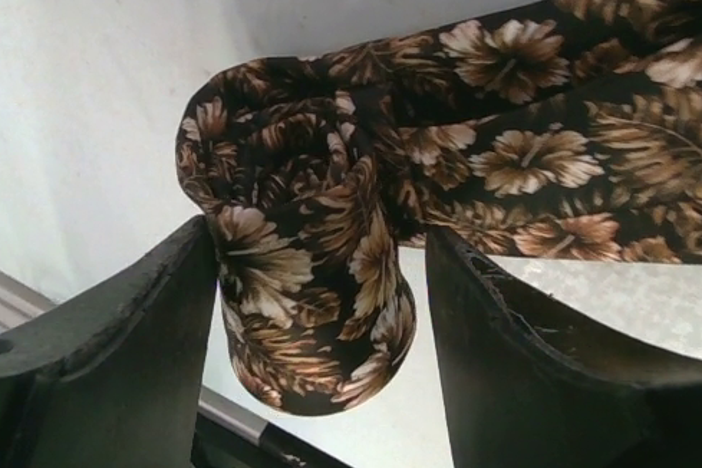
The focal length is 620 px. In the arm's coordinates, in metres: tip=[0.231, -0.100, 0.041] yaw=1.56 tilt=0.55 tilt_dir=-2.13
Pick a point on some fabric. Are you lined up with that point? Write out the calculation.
Fabric: pixel (671, 117)
Spot straight below the gripper: (317, 238)
Gap right in the picture ≈ 0.066 m
Gap up in the picture ≈ 0.040 m
Picture right, in the arm's axes = (cos(yaw), sin(yaw)) = (cos(1.56), sin(1.56)) = (0.011, 1.000)
Picture up, in the arm's axes = (-sin(yaw), cos(yaw)) = (-1.000, 0.011)
Move = gap right × picture right + gap up × picture up = 0.066 × (0.011, 1.000) + 0.040 × (-1.000, 0.011) = (-0.039, 0.066) m
New position = tip + move = (0.231, -0.100) + (-0.039, 0.066) = (0.192, -0.034) m
Length of the move = √((-0.039)² + 0.066²) = 0.077 m
Lined up (within 0.02 m)? 0.077 ≥ 0.02, so no
